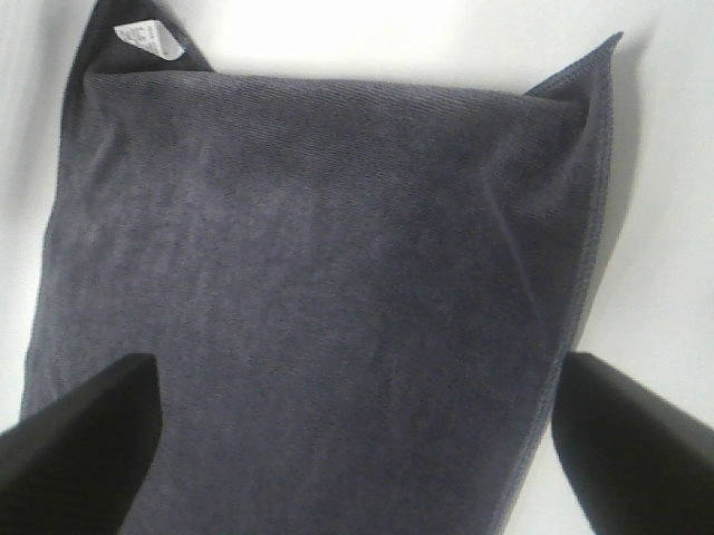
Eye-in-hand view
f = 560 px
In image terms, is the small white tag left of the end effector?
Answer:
Yes.
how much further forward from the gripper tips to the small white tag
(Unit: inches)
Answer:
9.2 in.
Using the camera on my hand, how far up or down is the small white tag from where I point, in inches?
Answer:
2.8 in up.
